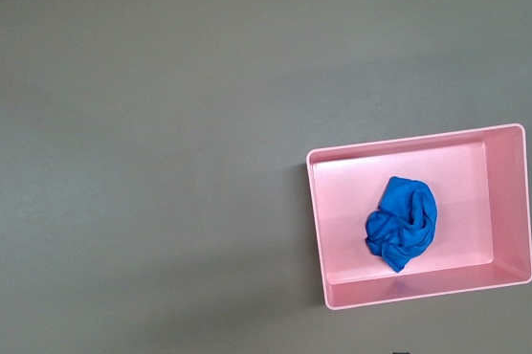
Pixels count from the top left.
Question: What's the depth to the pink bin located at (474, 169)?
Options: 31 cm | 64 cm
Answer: 64 cm

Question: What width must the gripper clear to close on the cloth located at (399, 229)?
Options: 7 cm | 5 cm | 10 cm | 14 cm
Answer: 10 cm

